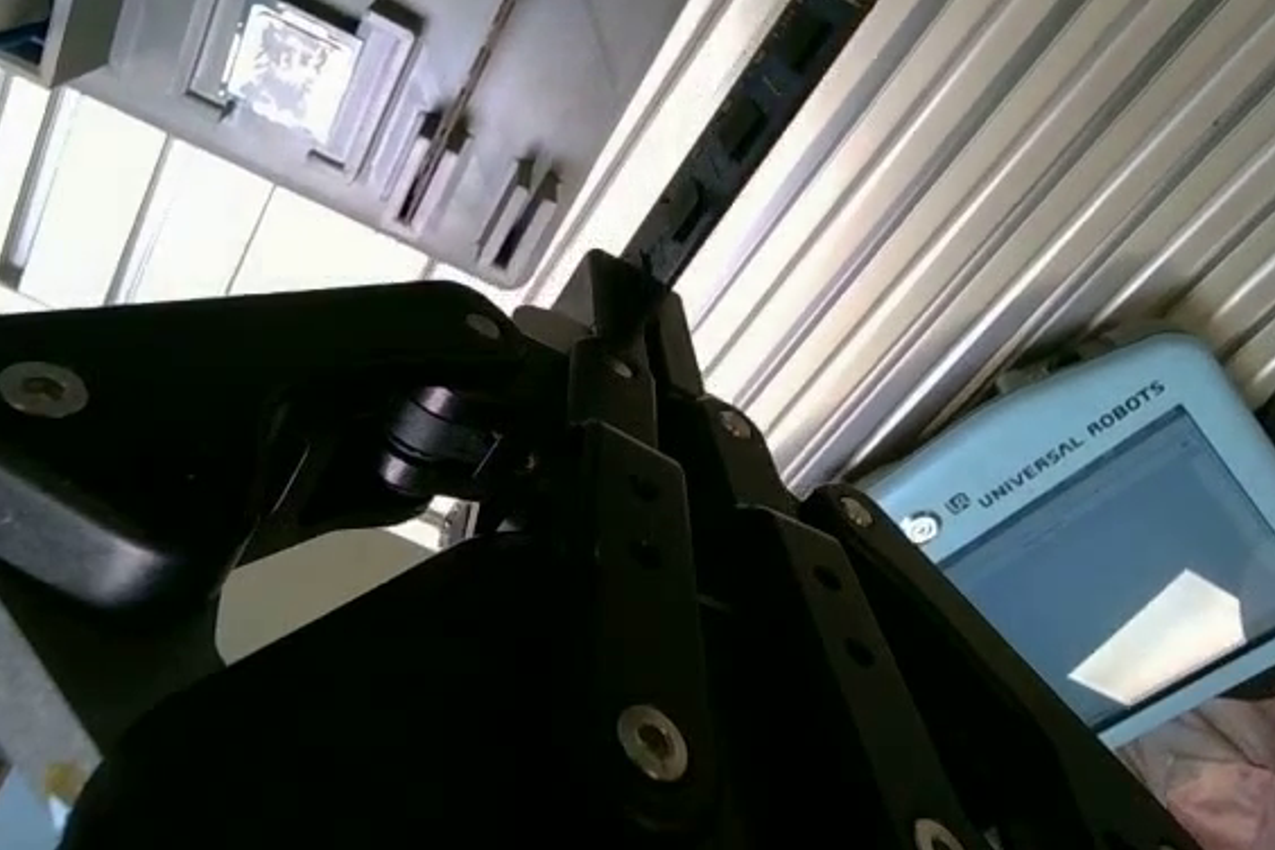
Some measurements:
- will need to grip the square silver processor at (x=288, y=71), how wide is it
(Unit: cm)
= 3.7
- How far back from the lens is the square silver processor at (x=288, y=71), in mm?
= 285
